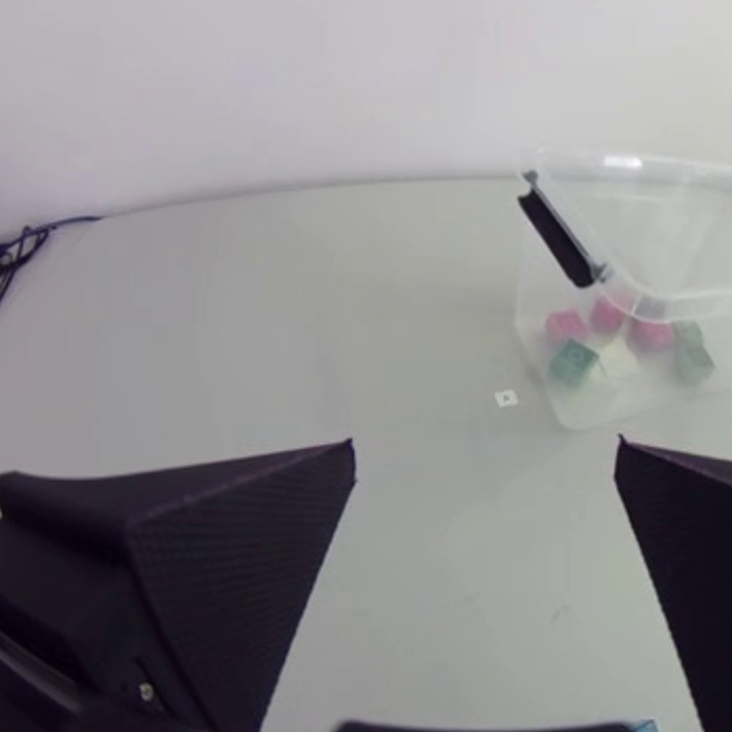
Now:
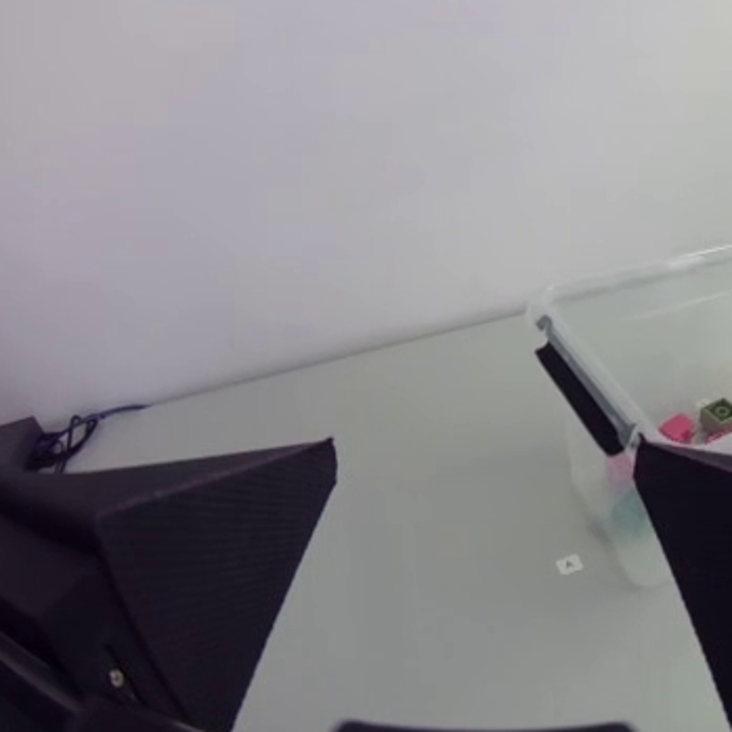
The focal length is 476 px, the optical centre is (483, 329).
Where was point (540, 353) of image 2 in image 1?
[522, 200]
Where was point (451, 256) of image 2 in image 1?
[430, 113]
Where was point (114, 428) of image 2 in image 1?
[65, 240]
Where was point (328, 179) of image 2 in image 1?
[334, 19]
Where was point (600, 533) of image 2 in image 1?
[536, 379]
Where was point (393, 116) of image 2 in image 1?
out of view
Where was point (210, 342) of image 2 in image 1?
[179, 159]
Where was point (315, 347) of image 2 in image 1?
[281, 176]
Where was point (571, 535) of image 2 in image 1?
[509, 375]
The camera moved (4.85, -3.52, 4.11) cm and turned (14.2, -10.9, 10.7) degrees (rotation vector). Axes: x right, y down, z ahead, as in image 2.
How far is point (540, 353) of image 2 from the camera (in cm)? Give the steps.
Same point in image 1: (522, 200)
Lens distortion: small
With the camera's turn undone = (522, 200) rotated by (-14.2, 10.9, -10.7) degrees = (599, 305)
Parallax in x = 599 − 540 = 59 px
Pixels from centre = 599 − 483 = 116 px
Depth = (focal length × move right − pixels from centre × move ahead) / parallax = (476 × 4.85 − 116 × 4.11) / 59 = (2308.6 − 476.76) / 59 = 1831.84 / 59 = 31.0 cm
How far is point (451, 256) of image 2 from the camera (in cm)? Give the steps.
Same point in image 1: (430, 113)
Lens distortion: too large to triangulate
Estimated depth ≈ 61.2 cm
